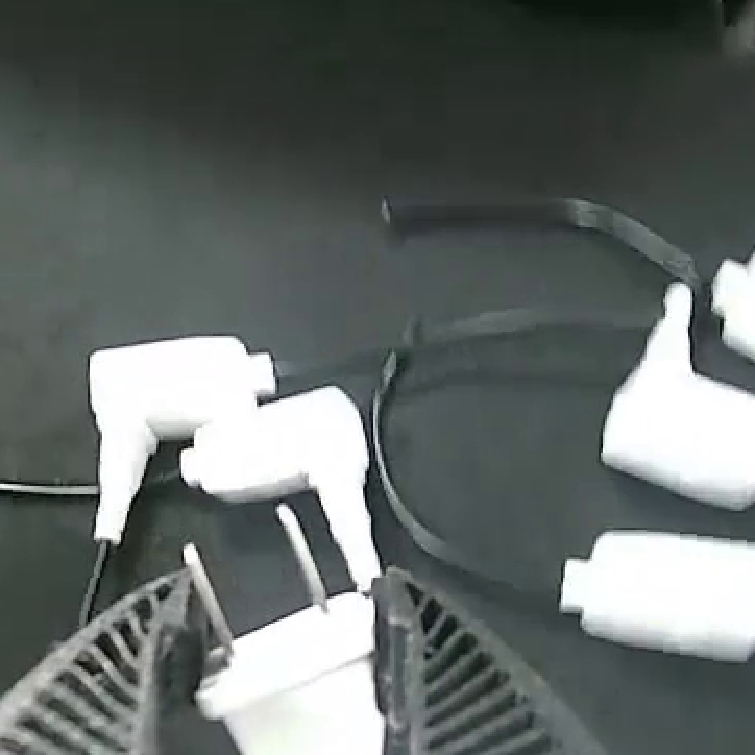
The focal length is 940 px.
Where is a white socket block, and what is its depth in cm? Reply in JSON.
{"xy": [683, 595], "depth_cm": 26.5}
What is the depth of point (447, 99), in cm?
35.8
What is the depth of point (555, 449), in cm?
30.4
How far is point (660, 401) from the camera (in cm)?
28.6
